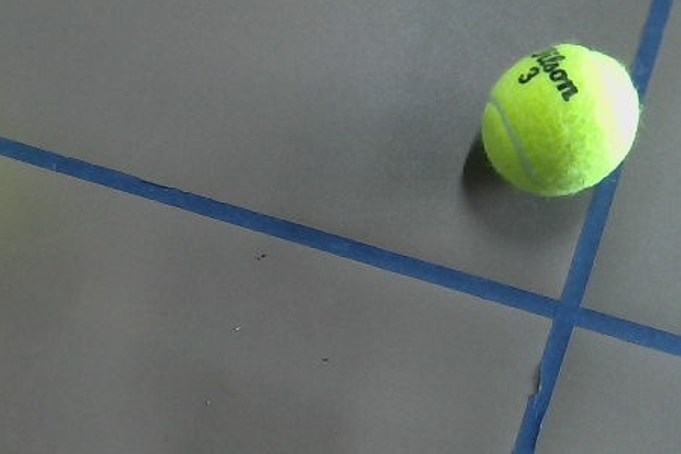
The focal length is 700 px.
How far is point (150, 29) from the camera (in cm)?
39.5
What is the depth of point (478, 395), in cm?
36.0
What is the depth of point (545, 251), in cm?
36.1
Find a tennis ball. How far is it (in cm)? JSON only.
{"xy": [560, 118], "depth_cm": 30.2}
